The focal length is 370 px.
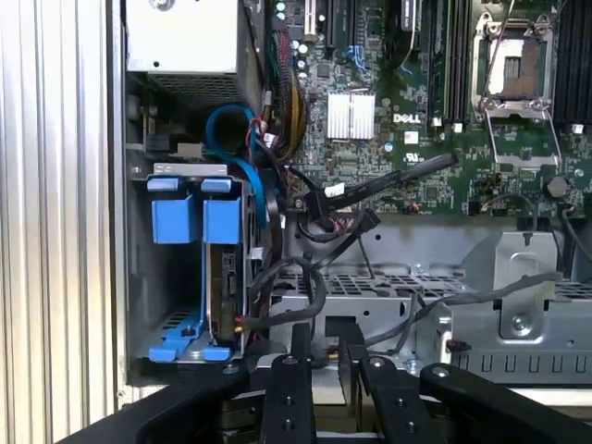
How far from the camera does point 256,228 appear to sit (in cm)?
27.0

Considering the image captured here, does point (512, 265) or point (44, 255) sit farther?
point (44, 255)

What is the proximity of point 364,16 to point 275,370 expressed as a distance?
33.8 cm

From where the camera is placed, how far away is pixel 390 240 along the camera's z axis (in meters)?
0.371

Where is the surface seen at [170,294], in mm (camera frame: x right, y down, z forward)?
(-102, 56, 294)

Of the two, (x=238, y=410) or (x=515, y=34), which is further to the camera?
(x=515, y=34)

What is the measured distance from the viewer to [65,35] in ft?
1.180

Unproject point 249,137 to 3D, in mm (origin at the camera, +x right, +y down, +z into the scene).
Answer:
(-33, -62, 258)

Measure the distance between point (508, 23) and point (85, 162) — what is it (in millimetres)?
432

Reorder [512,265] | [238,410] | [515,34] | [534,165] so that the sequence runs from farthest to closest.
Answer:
[515,34], [534,165], [512,265], [238,410]

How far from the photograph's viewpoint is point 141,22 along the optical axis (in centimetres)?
20.1

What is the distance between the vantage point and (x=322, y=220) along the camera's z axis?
353 mm

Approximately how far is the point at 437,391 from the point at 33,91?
0.439m

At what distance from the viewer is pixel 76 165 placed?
36.8 centimetres

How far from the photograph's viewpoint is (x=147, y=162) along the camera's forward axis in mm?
238

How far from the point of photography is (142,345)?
237 millimetres

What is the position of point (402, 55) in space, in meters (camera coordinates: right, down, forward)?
(0.084, -0.134, 0.287)

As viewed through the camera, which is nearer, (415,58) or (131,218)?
(131,218)

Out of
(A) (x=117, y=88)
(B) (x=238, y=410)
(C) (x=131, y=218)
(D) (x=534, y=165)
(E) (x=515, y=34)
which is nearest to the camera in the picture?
(B) (x=238, y=410)

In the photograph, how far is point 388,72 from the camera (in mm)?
344

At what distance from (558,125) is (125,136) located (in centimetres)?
37.6

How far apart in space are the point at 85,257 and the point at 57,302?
2.24 inches

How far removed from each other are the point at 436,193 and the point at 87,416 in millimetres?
430
